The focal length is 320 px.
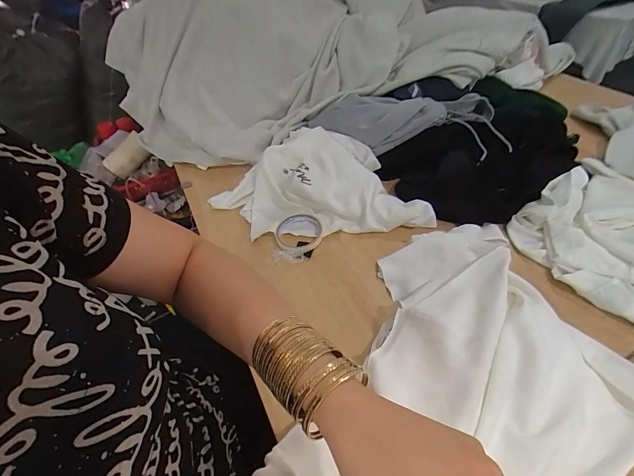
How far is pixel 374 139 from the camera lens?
661 millimetres

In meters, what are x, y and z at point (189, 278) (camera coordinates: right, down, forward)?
(-0.117, 0.038, 0.294)

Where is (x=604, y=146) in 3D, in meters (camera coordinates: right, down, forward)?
(0.647, -0.206, 0.719)

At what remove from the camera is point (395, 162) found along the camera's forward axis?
658 millimetres

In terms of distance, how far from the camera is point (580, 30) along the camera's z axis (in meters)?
1.333

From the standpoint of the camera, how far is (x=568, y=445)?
0.327 meters

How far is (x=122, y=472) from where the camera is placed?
0.534 ft

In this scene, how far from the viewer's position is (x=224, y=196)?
2.223 ft

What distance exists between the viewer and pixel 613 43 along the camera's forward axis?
1300mm

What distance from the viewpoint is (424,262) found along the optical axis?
497 mm

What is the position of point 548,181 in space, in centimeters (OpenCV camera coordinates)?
(42.3, -10.3, 58.3)

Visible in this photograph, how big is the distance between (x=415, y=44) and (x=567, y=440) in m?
0.827

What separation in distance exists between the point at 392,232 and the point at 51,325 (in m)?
0.504

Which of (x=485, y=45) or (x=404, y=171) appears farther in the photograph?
(x=485, y=45)

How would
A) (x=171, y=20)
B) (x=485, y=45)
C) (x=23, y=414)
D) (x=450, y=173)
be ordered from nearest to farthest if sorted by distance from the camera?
(x=23, y=414), (x=450, y=173), (x=485, y=45), (x=171, y=20)

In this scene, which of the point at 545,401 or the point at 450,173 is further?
the point at 450,173

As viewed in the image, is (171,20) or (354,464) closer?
(354,464)

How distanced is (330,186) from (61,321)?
0.489 metres

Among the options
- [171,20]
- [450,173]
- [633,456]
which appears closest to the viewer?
[633,456]

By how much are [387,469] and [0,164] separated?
25.6 centimetres

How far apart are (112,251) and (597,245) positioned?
0.626 metres

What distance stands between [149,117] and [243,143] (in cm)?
38.0

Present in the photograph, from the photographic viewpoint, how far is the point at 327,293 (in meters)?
0.520
